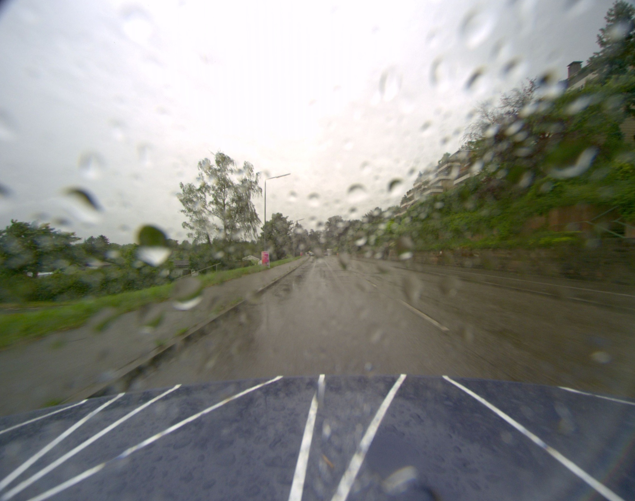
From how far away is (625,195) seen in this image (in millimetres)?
9097

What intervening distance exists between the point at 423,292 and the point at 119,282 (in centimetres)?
2027

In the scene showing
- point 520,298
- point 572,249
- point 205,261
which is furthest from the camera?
point 205,261

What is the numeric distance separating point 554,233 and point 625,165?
8.71 meters

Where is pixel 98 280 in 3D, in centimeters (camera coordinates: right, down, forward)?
(-1608, 220, 1799)

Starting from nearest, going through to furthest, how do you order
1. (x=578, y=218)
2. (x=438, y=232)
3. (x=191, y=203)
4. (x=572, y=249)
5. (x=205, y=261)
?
(x=572, y=249), (x=578, y=218), (x=438, y=232), (x=205, y=261), (x=191, y=203)

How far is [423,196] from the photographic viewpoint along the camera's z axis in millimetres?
48368

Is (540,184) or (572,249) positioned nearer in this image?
(572,249)

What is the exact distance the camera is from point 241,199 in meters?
30.2

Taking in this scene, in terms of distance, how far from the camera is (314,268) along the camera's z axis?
24103 mm

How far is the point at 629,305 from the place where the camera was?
5.88 m

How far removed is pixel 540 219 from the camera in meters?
11.5

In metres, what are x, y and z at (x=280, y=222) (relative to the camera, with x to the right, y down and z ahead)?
(-9.17, -6.83, 60.33)

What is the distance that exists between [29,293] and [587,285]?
1309 inches

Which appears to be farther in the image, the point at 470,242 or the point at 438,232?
the point at 438,232

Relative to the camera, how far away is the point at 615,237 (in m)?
8.50

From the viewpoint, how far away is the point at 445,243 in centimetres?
2015

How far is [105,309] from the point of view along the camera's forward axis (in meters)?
5.96

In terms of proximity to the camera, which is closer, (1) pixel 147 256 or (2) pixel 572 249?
(2) pixel 572 249

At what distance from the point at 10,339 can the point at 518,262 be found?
55.1ft

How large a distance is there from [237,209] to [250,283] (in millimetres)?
19153

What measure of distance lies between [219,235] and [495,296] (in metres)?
28.2

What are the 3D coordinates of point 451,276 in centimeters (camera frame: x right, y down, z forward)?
(741, 143, 1304)
